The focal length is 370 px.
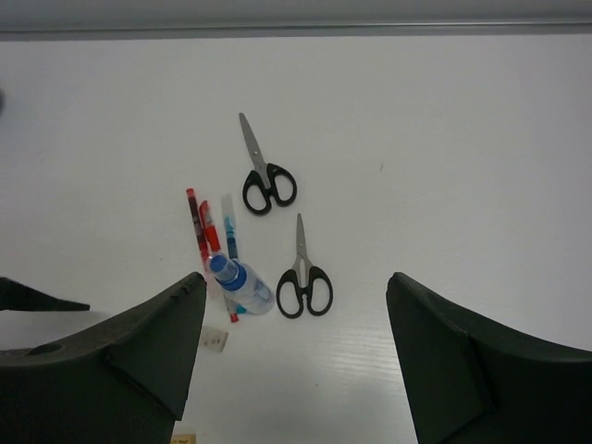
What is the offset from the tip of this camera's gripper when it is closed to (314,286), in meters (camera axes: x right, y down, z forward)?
(0.016, 0.040, 0.227)

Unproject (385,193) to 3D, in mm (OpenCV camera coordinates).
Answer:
(95, -34, 407)

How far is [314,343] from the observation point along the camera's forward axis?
0.354m

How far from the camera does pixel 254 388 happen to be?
0.346 m

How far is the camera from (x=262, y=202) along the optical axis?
42.5 cm

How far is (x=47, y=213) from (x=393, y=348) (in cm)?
45.3

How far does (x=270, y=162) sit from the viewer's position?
44.6cm

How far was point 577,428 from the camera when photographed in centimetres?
5.2

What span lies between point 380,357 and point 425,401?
251 millimetres

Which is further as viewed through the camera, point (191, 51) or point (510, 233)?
point (191, 51)

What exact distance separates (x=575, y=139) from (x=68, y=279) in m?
0.599

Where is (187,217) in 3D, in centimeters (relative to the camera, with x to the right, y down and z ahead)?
(-13.5, -0.8, 43.2)

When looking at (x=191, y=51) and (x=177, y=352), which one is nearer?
(x=177, y=352)

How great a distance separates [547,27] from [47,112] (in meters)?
0.716

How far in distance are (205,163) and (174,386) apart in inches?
15.04

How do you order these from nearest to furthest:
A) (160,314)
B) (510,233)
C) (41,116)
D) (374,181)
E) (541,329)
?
1. (160,314)
2. (541,329)
3. (510,233)
4. (374,181)
5. (41,116)

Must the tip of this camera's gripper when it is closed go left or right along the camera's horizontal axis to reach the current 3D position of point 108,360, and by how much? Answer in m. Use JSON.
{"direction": "left", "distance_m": 0.037}

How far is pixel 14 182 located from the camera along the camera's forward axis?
49.6 cm

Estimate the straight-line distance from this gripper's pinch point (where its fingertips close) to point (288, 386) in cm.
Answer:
23.3

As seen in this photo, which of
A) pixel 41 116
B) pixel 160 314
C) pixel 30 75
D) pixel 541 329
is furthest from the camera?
pixel 30 75

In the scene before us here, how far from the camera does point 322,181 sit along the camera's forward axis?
0.425m

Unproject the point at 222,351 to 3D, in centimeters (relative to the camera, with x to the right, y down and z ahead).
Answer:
(-7.8, 12.8, 36.4)

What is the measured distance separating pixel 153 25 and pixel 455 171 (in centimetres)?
56.0

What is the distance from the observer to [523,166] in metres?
0.395

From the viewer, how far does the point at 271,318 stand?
370 millimetres

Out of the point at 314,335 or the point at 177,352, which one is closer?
the point at 177,352

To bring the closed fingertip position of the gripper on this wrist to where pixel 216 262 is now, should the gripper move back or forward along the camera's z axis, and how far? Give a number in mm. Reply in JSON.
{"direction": "forward", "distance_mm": 116}
